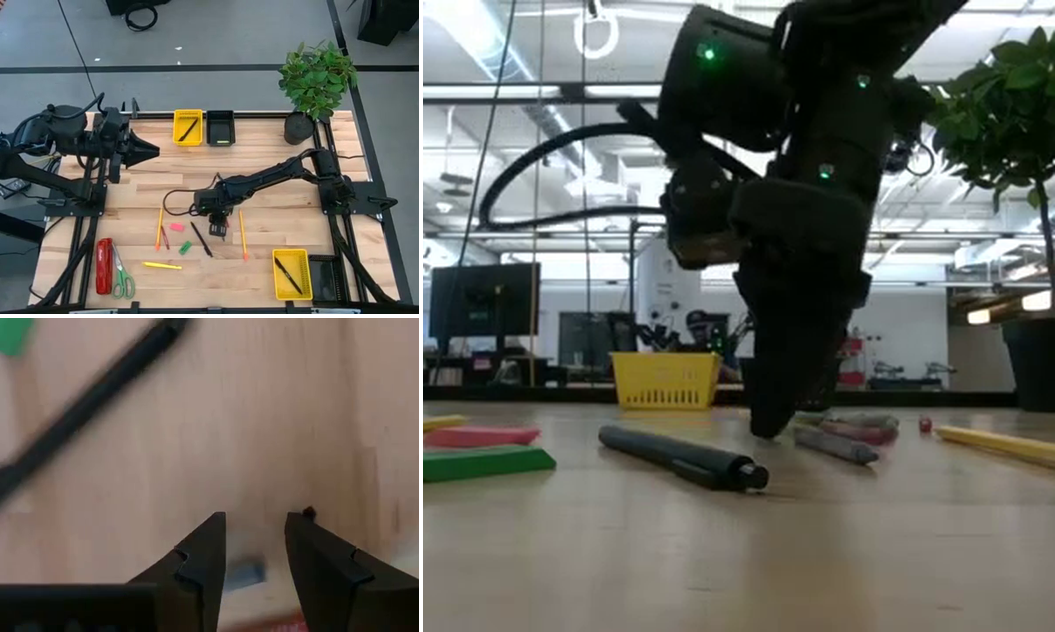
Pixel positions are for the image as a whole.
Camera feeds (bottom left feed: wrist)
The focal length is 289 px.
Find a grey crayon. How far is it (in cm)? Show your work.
Pixel: (245, 572)
Edges: (239, 559), (247, 585)
Size in the image = √((247 − 239)² + (585 − 559)²) = 27 px
Real size ≈ 1.0 cm
Depth = focal length × real size / size in the image = 289 × 1.0 / 27 = 10.7 cm
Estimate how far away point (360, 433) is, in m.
0.099
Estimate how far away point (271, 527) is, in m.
0.107
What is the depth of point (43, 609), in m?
0.035
